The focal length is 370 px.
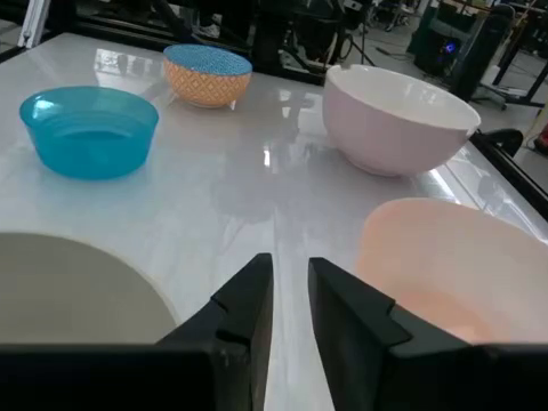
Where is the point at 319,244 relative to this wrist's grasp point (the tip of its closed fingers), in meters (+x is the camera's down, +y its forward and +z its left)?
(0.014, 0.208, -0.033)

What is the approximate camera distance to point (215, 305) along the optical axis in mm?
71

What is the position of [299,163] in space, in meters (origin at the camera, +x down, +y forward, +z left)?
(-0.049, 0.438, -0.029)

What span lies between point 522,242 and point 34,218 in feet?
1.232

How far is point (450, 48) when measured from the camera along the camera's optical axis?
301.2 centimetres

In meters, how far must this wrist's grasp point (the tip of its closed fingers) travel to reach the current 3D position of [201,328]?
0.051

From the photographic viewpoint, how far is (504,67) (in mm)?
3061

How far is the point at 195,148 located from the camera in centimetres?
41.4

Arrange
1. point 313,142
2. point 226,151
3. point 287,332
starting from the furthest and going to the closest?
point 313,142 → point 226,151 → point 287,332

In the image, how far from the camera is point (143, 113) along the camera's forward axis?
1.194 feet

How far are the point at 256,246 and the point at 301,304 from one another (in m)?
0.064

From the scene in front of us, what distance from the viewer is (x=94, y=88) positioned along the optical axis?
0.366 m

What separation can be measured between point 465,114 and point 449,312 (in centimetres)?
27.0

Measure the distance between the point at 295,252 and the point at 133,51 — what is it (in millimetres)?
526

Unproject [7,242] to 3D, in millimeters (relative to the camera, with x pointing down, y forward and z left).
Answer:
(20, 190, 144)

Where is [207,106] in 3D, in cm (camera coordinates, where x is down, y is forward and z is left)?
(-13.5, 50.1, 9.2)

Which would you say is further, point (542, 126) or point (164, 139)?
point (542, 126)

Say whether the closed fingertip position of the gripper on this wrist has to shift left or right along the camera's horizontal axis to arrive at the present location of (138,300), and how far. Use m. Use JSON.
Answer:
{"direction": "left", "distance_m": 0.076}

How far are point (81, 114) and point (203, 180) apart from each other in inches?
5.69

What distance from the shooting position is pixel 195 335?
0.060m

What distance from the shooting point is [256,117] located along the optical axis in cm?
53.4

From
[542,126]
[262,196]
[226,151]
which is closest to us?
[262,196]

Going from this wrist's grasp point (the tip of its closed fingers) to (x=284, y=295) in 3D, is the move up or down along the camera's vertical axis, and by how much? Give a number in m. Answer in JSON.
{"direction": "down", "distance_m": 0.044}

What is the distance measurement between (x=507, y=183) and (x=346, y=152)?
0.855 feet

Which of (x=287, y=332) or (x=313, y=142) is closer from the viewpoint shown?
(x=287, y=332)

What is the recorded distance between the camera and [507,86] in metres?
3.164

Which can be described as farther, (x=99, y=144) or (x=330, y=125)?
(x=330, y=125)
